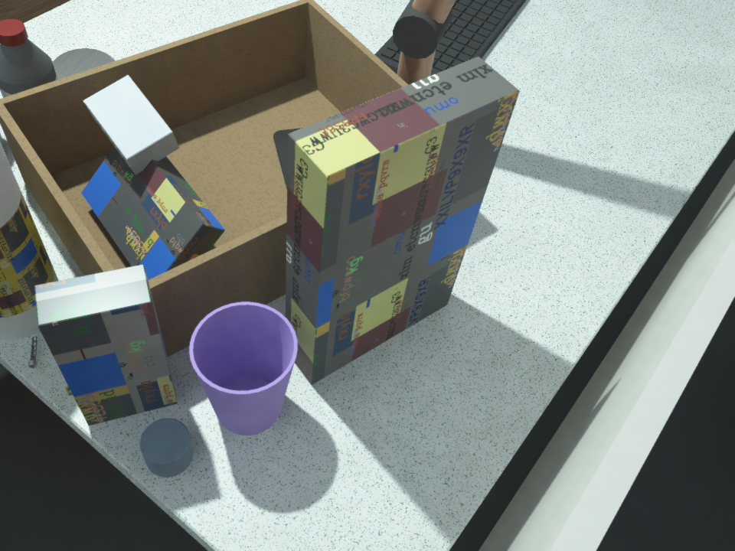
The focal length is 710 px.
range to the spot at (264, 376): 700 mm.
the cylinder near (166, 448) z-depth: 623 mm.
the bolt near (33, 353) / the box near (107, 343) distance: 175 mm.
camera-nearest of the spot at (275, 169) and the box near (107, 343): The box near (107, 343).
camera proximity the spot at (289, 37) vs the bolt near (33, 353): The bolt near (33, 353).
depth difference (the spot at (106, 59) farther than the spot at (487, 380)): 188 mm.
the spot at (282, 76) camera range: 962 mm.
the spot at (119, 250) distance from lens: 782 mm.
